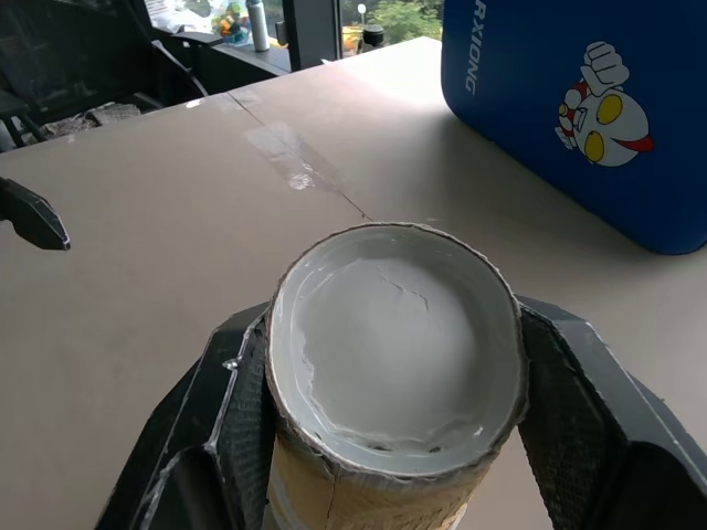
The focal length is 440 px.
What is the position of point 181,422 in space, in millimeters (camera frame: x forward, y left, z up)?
(60, 23, -22)

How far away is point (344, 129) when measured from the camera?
53.3 cm

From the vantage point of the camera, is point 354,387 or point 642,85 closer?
point 354,387

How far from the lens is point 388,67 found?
0.673 metres

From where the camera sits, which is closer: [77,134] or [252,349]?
[252,349]

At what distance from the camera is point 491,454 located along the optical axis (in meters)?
0.073

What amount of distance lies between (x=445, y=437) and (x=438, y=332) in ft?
0.067

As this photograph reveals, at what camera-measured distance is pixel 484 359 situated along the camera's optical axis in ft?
0.274

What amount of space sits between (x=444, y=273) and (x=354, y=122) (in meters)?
0.488

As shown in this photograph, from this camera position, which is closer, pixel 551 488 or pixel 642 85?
pixel 551 488

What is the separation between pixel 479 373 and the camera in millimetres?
82

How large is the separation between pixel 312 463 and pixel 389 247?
1.86 inches

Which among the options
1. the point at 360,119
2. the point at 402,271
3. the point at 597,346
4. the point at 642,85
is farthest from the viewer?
the point at 360,119

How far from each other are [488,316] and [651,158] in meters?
0.306

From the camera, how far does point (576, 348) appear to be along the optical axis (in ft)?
0.225

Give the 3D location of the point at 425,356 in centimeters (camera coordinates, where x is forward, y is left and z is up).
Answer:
(8.5, -1.5, -1.8)

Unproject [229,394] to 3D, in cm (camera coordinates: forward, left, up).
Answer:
(6.4, 1.8, -1.9)

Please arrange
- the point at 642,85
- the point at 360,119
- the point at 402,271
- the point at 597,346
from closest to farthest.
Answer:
the point at 597,346 → the point at 402,271 → the point at 642,85 → the point at 360,119

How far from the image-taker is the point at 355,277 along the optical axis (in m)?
0.095

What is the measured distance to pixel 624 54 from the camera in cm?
29.1

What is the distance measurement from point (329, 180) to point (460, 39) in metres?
0.191

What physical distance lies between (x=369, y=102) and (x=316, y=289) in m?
0.543

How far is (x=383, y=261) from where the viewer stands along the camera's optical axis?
0.097 m
